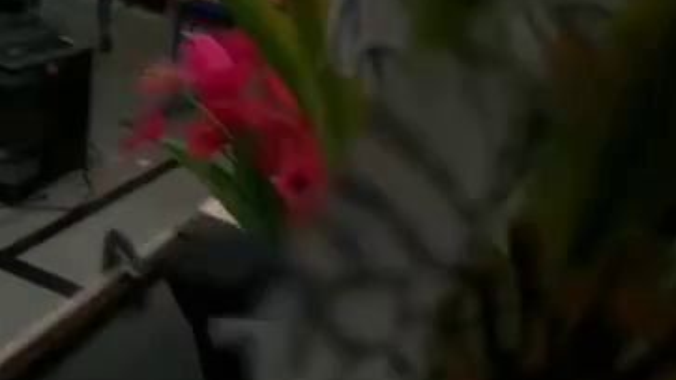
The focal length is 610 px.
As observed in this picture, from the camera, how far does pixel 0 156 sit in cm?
236.9

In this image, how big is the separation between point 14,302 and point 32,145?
715mm

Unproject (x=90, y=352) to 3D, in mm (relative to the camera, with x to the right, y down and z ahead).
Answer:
(-228, 151, 570)

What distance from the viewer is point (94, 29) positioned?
445.9 centimetres

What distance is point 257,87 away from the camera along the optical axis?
400 mm

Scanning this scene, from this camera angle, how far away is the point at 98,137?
3.058 meters

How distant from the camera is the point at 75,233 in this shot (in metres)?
2.280

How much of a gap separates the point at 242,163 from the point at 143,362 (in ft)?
0.872

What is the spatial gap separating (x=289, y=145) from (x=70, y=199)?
7.657 feet

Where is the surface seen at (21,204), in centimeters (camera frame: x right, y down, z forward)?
(-121.5, 5.8, 236.6)

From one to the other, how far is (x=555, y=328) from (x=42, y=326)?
592 mm

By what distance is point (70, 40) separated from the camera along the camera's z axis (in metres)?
2.573

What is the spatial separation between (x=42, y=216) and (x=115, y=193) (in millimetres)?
337

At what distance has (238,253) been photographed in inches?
8.15

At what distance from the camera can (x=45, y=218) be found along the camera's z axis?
7.633ft

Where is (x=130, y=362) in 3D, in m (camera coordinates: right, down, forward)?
(-0.192, 0.160, 0.570)

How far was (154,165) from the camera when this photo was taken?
2.920 m
